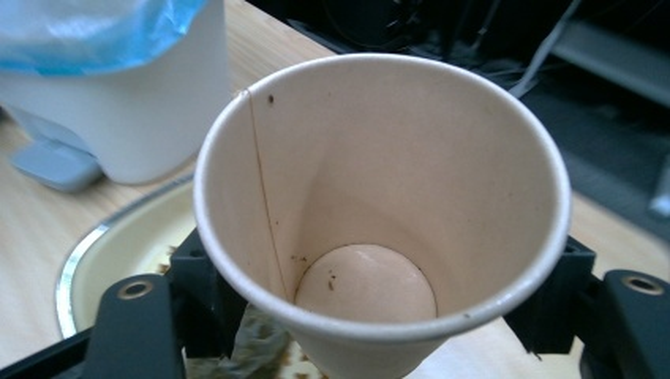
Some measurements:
In camera coordinates, the emptied paper cup @ column 380, row 229 has a depth of 0.153 m.
Point column 71, row 292 is at a depth of 0.139 m.
The distance separating the emptied paper cup @ column 380, row 229 and point column 71, row 292 is roughly 0.130 m.
A string stretched from point column 133, row 136 to point column 117, row 27 would measure 0.104 m.
